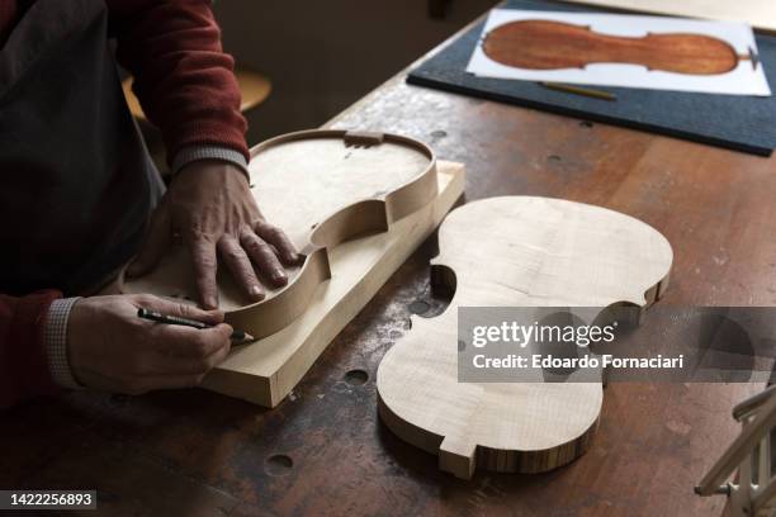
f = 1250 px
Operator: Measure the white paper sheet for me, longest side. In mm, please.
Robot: 372 mm.
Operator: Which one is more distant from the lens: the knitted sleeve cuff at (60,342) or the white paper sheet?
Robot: The white paper sheet.
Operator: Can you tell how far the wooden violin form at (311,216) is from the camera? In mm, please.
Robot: 1245 mm.
